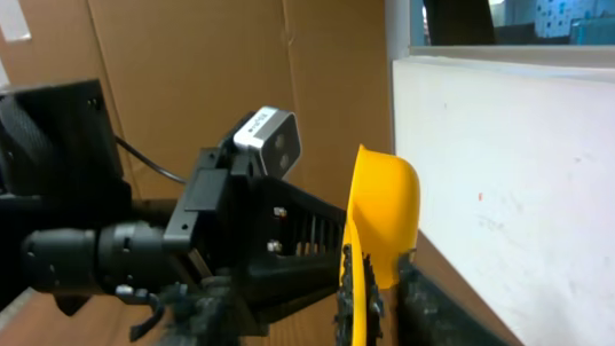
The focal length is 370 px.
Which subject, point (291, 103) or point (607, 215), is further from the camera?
point (291, 103)

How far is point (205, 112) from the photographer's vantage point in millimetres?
826

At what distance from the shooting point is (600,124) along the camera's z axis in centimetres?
34.2

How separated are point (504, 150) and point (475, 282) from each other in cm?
23.2

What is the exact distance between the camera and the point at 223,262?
7.09 inches

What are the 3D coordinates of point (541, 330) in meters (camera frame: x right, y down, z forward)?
(0.286, 0.193, 0.457)

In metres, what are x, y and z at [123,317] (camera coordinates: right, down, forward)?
(-0.315, 0.247, 0.630)

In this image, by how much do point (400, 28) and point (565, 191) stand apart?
0.538 m

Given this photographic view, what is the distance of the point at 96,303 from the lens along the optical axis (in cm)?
67.6

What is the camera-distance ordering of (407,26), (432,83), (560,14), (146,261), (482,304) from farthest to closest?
(407,26)
(432,83)
(482,304)
(560,14)
(146,261)

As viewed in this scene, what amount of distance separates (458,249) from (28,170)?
2.039 feet

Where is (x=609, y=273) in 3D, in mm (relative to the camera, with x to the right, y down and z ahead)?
(286, 95, 352)

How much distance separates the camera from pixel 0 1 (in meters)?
0.716

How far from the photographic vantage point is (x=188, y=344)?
0.222ft

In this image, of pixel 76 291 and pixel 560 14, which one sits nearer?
pixel 76 291

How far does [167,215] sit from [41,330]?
61.2 centimetres

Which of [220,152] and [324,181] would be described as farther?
[324,181]

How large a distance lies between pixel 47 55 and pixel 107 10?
0.157 meters

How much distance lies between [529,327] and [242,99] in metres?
0.661

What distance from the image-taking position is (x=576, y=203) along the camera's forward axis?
379 mm

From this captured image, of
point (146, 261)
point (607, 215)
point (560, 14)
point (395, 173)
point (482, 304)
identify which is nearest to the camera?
point (395, 173)

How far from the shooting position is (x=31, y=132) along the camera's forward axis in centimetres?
17.0

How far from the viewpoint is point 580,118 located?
1.193 ft
